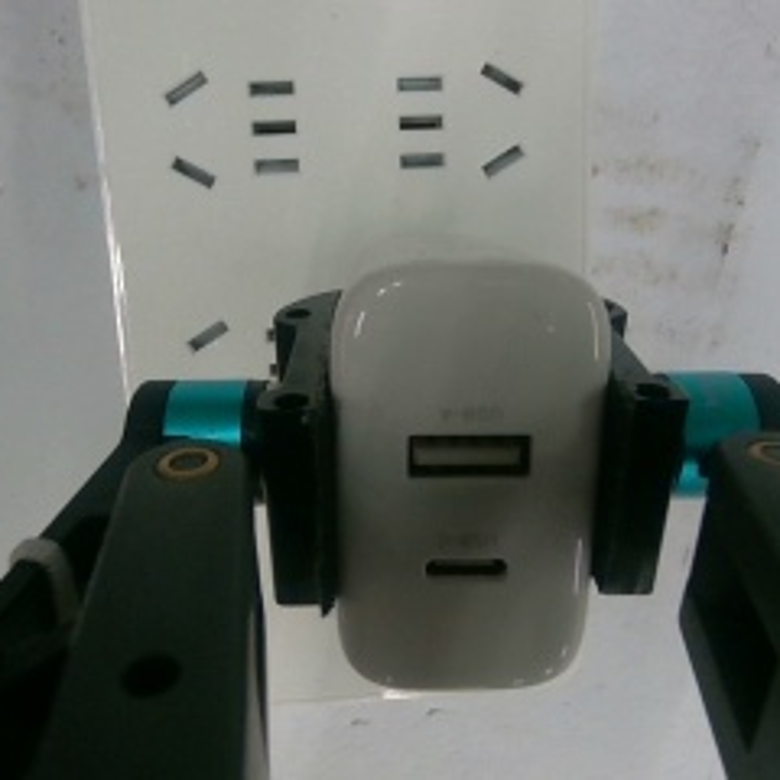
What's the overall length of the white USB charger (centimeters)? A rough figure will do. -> 6 cm
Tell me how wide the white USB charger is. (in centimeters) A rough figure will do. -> 3 cm
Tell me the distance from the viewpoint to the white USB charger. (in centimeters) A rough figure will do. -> 9 cm
